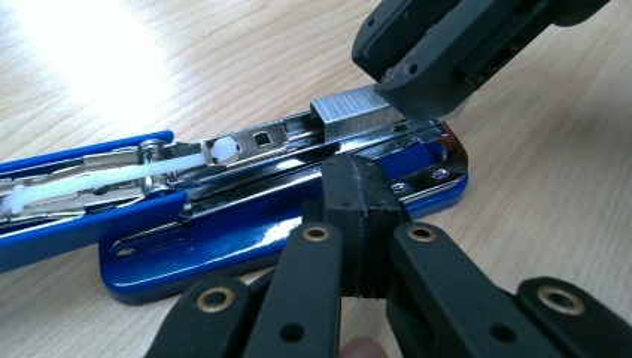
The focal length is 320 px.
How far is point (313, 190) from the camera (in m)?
0.101
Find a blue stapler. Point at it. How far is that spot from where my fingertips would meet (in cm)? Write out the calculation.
Where the fingertips would meet: at (345, 197), depth: about 11.2 cm
Blue stapler: at (224, 203), depth: about 9.8 cm
Ahead = object depth - fingertip depth = 9.8 - 11.2 = -1.4 cm
Right of the fingertips: about -3.8 cm
Down from the fingertips: about 0.1 cm
Straight-line distance = sqrt(ahead^2 + right^2 + down^2) = sqrt((-1.4)^2 + (-3.8)^2 + 0.1^2) = 4.1 cm
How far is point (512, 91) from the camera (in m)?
0.172
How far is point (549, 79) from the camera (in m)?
0.181
